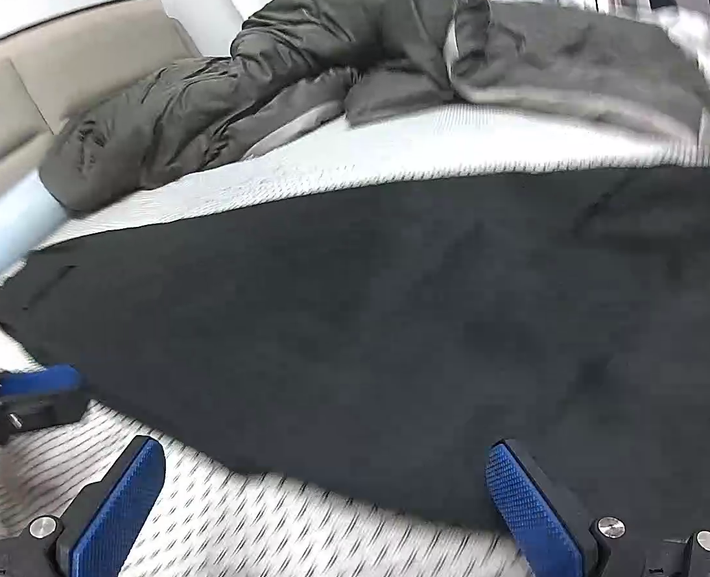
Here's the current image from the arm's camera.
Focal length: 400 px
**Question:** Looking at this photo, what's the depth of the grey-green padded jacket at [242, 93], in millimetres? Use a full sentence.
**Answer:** The depth of the grey-green padded jacket at [242, 93] is 666 millimetres.

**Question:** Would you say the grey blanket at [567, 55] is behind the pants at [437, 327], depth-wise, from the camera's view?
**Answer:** Yes.

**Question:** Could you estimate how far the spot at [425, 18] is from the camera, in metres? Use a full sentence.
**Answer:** Along the camera's viewing axis, the spot at [425, 18] is 0.566 metres out.

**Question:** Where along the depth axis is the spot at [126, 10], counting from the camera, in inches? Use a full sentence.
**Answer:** The depth of the spot at [126, 10] is 53.1 inches.

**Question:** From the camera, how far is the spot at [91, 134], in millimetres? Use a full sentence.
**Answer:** The distance from the camera to the spot at [91, 134] is 609 millimetres.

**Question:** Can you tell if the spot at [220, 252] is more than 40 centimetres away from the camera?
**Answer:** No.

